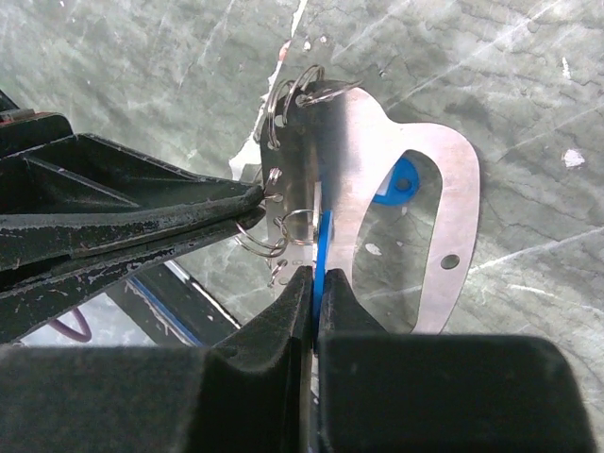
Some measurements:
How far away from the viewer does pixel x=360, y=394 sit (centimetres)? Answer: 3.1 centimetres
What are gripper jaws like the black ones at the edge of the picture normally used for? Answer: They are used to grasp and hold objects.
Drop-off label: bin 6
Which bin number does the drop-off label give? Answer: The label gives bin 6.
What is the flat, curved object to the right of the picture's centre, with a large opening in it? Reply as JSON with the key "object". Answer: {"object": "flat silver metal plate"}
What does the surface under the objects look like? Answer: It is a grey, marbled surface with pale streaks and scuffs.
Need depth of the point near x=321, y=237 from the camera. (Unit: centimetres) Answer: 13.7 centimetres
